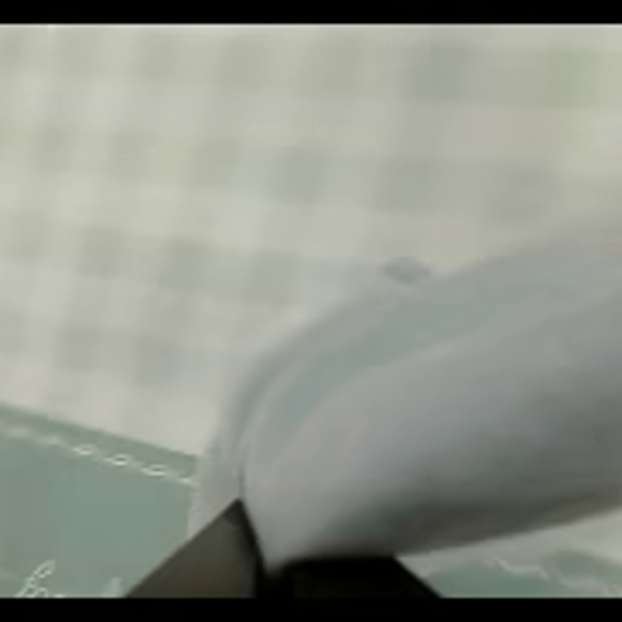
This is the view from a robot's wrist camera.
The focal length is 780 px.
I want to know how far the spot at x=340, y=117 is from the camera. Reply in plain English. By my estimate, the spot at x=340, y=117 is 22.7 inches from the camera.
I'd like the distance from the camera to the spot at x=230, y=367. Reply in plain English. The distance between the lens and the spot at x=230, y=367 is 22.9 inches.
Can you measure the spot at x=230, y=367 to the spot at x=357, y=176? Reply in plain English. The actual distance between the spot at x=230, y=367 and the spot at x=357, y=176 is close to 6.6 inches.
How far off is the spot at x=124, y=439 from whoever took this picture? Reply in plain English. The spot at x=124, y=439 sits 23.9 inches from the camera.
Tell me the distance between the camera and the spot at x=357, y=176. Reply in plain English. The z-distance from the camera to the spot at x=357, y=176 is 22.2 inches.
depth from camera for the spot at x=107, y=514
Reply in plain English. By my estimate, the spot at x=107, y=514 is 23.8 inches from the camera.
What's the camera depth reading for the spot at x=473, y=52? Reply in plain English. The distance from the camera to the spot at x=473, y=52 comes out to 21.6 inches.
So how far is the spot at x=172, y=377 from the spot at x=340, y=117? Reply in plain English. The real-world distance between the spot at x=172, y=377 and the spot at x=340, y=117 is approximately 9.1 inches.
